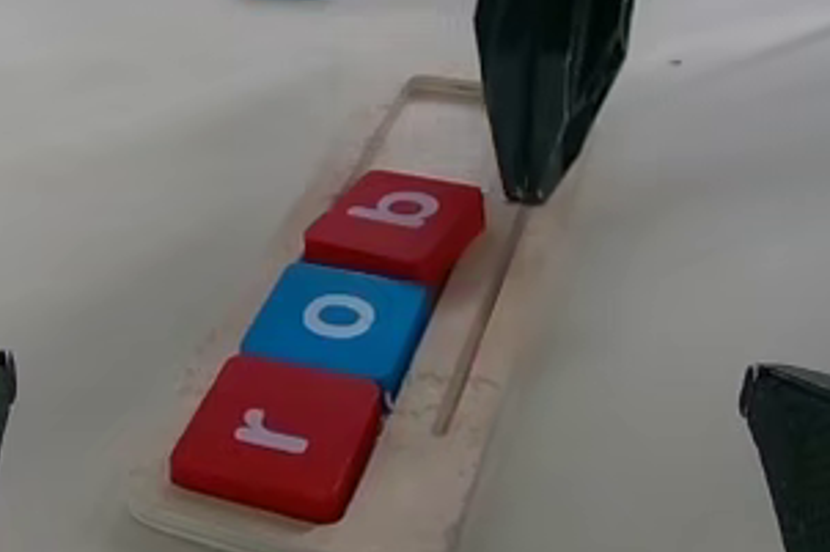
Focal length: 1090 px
Question: Find the true width of the blue tile at (325, 317). Give it in inches.
Answer: For the blue tile at (325, 317), the width is 1.2 inches.

